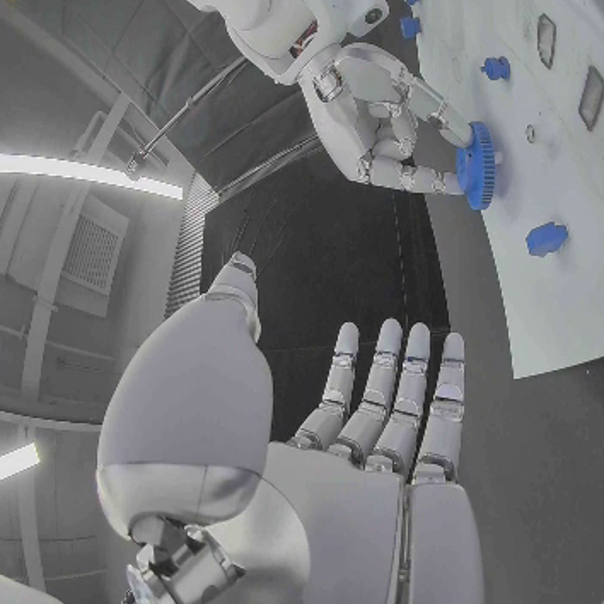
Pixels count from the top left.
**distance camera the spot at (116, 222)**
about 186 centimetres

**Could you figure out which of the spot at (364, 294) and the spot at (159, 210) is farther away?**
the spot at (159, 210)

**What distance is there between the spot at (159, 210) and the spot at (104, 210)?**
about 62 centimetres

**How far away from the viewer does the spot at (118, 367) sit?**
about 183 centimetres

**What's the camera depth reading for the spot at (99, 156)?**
about 163 centimetres

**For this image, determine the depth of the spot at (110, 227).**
about 181 centimetres

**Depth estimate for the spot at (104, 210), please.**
about 177 centimetres

